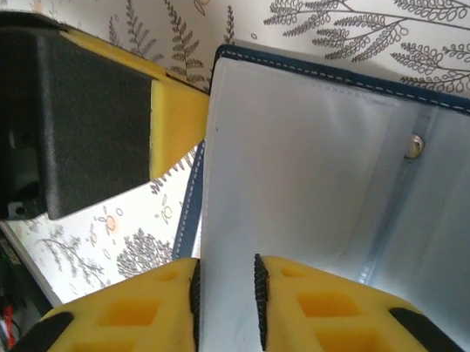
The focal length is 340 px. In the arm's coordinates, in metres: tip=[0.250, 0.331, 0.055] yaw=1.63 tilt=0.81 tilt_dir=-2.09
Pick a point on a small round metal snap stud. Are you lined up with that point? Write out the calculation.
Small round metal snap stud: pixel (414, 145)
Going straight down, the gripper lands at: (299, 237)
Error right in the image ≈ 0.037 m
Error up in the image ≈ 0.033 m
Image right, in the arm's axes = (cos(yaw), sin(yaw)) = (cos(1.63), sin(1.63)) = (-0.059, 0.998)
Image up, in the arm's axes = (-sin(yaw), cos(yaw)) = (-0.998, -0.059)
Move = error right × image right + error up × image up = 0.037 × (-0.059, 0.998) + 0.033 × (-0.998, -0.059) = (-0.035, 0.035) m
Goal = tip + move = (0.250, 0.331) + (-0.035, 0.035) = (0.215, 0.366) m
Distance to move = √((-0.035)² + 0.035²) = 0.049 m
Lined up (within 0.02 m)? 0.049 ≥ 0.02, so no
